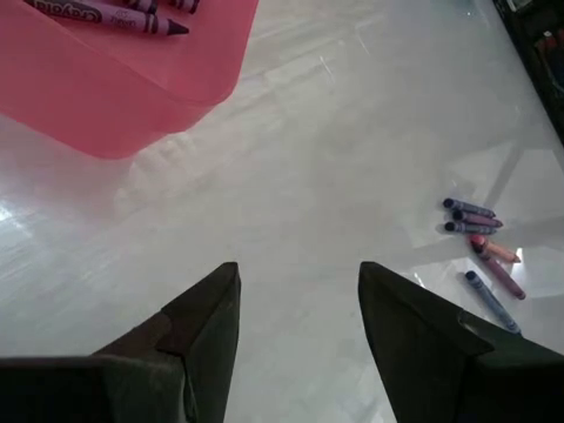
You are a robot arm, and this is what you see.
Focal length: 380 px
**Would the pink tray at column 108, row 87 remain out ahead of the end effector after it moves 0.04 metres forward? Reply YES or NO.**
NO

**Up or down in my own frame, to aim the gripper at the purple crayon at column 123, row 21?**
up

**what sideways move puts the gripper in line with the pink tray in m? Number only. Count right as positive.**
-0.057

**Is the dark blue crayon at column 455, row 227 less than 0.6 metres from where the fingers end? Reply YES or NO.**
YES

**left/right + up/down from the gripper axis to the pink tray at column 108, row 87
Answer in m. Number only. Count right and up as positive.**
(-0.057, 0.053)

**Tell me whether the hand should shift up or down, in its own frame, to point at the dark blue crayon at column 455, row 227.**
down

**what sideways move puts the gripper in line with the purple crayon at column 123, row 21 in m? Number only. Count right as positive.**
-0.077

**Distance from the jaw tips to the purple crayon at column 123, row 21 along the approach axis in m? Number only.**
0.103

